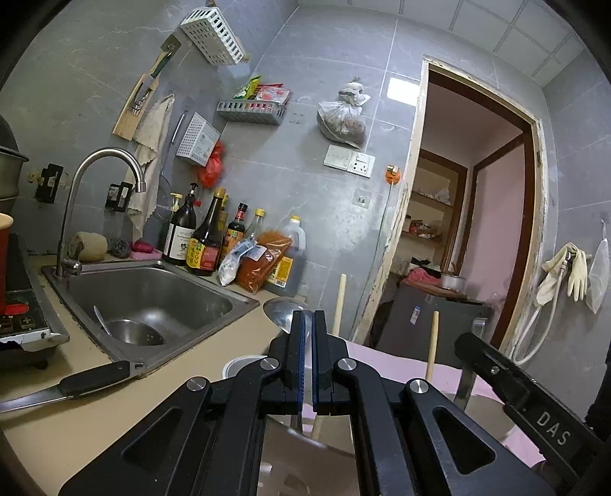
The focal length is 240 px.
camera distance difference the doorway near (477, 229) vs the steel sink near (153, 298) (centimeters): 97
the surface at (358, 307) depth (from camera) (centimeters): 79
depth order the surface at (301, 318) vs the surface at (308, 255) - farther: surface at (308, 255)
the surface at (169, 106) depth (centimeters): 49
